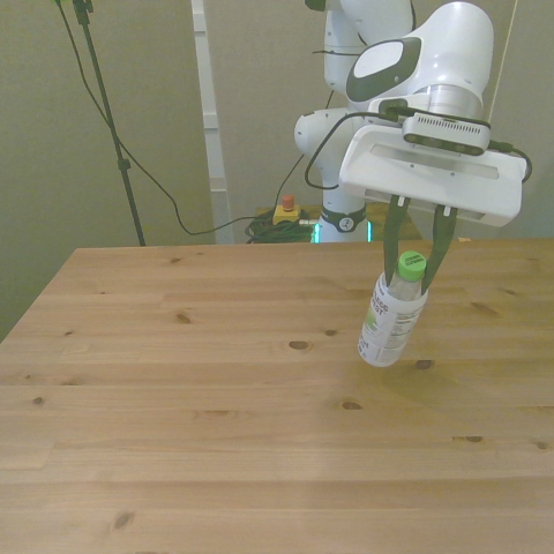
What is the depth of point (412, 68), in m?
0.53
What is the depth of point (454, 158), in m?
0.51
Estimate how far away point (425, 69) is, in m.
0.53
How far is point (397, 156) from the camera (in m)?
0.51
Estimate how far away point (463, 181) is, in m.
0.50
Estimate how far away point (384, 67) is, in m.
0.54
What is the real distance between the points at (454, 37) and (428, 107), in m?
0.09
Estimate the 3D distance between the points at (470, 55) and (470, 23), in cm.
4.2
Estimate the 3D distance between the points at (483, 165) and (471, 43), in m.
0.14
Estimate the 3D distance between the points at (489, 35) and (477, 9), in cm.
3.4
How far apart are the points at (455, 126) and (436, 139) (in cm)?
2.2
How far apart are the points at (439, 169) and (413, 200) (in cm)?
4.4
